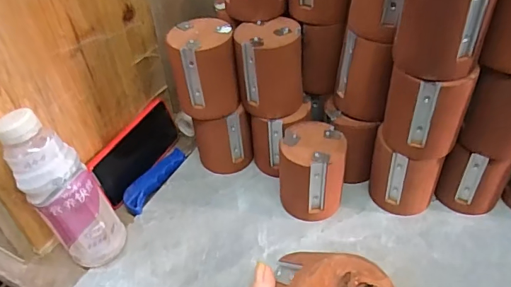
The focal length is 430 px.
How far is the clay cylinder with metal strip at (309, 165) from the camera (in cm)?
53.8
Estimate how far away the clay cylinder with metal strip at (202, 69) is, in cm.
53.7
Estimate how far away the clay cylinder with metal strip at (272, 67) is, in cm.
53.1
